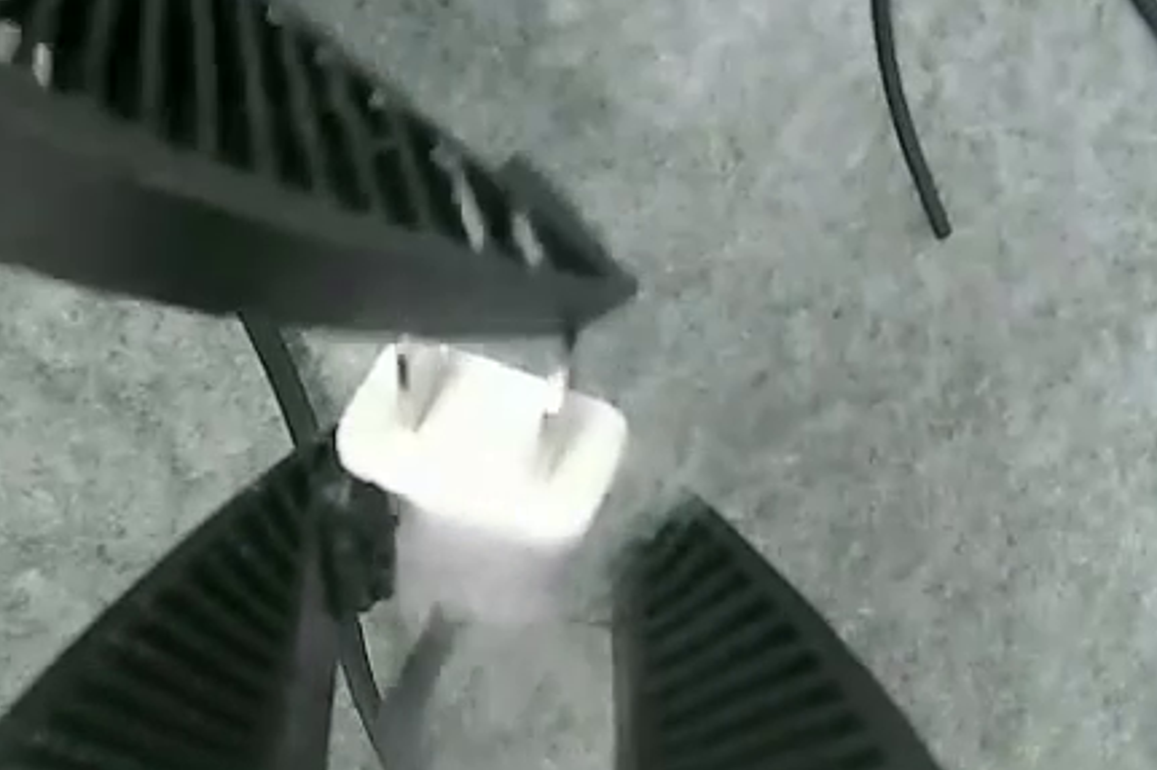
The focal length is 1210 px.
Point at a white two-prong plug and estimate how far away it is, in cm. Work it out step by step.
Location: (500, 460)
Opposite edges: (340, 451), (590, 523)
Apparent size = √((590 − 340)² + (523 − 451)²) = 260 px
Actual size ≈ 2.4 cm
Distance = focal length × actual size ÷ apparent size = 1210 × 2.4 ÷ 260 = 11.2 cm
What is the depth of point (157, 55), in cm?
7.4
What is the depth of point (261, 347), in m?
0.223
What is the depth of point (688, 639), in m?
0.098
